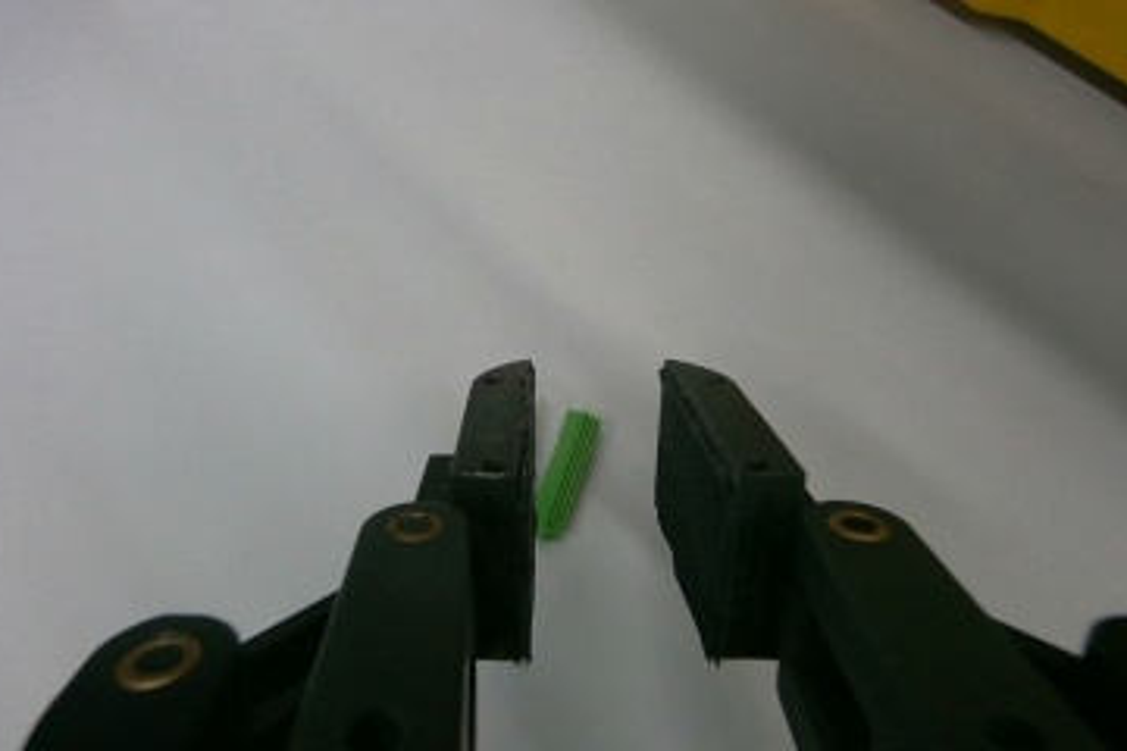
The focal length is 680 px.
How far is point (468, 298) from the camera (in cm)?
14.6
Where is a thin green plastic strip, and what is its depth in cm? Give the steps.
Pixel: (577, 445)
Edges: (542, 539), (586, 415)
Size in the image = √((586 - 542)² + (539 - 415)²) = 132 px
True size ≈ 2.5 cm
Distance = focal length · true size / size in the image = 680 · 2.5 / 132 = 12.9 cm
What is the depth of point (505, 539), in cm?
7.8
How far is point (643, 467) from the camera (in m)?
0.13
